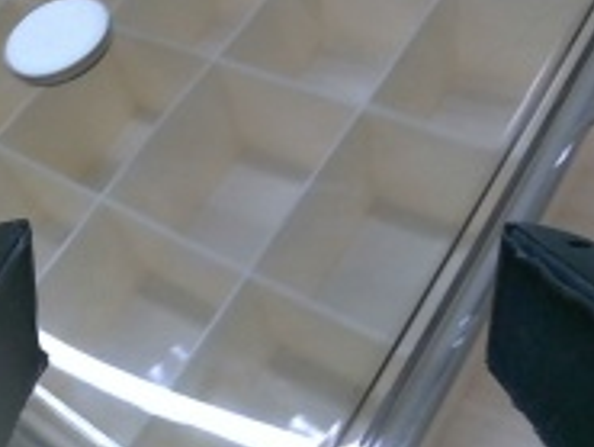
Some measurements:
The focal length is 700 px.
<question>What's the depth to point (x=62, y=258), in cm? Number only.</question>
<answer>20.6</answer>
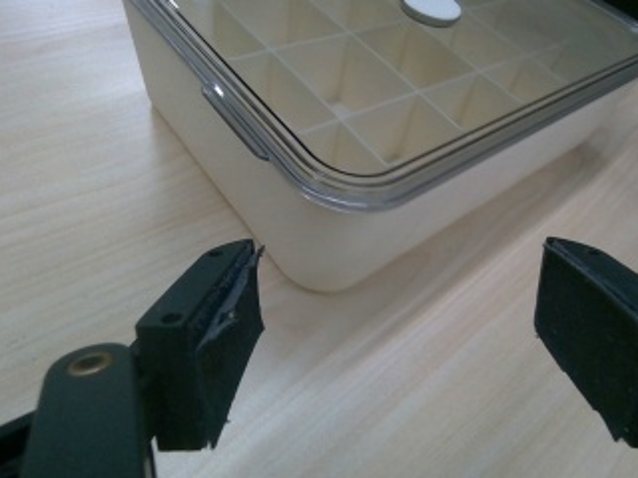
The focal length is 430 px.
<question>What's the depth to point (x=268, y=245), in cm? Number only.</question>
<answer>21.2</answer>
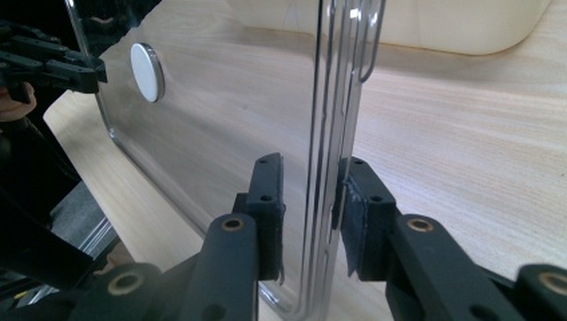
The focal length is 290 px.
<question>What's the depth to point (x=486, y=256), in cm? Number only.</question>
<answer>12.8</answer>
